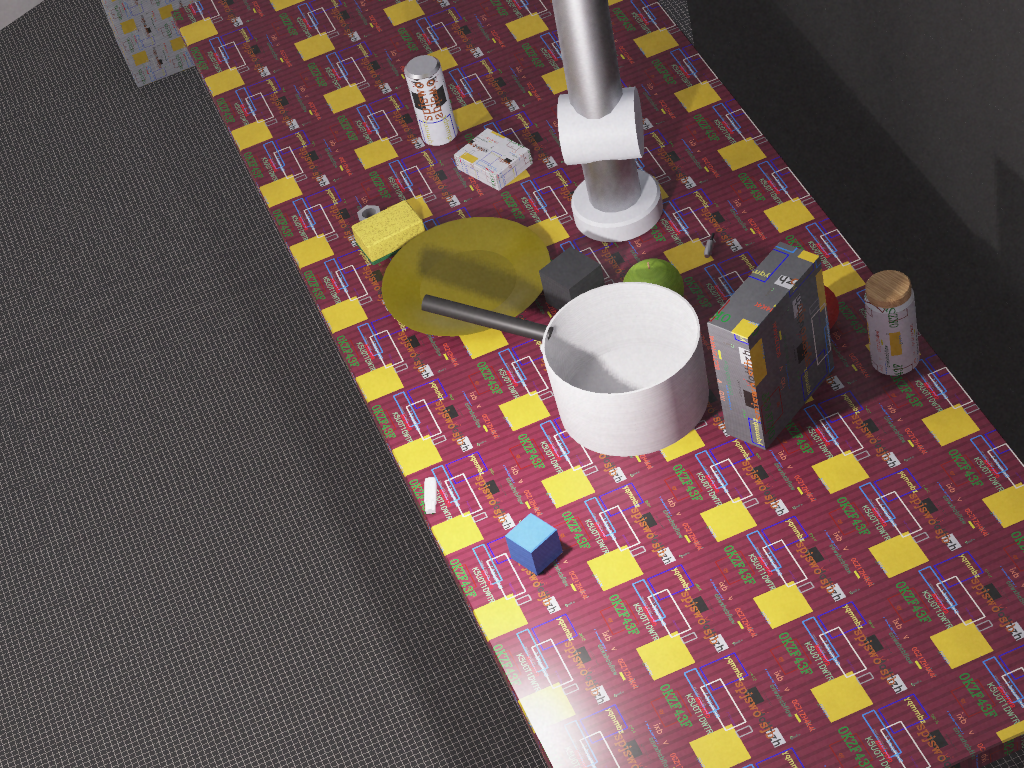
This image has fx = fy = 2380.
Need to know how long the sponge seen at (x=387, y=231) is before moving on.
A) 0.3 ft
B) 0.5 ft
A) 0.3 ft
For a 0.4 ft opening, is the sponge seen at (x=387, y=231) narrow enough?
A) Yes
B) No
A) Yes
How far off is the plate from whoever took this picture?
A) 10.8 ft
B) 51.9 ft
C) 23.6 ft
A) 10.8 ft
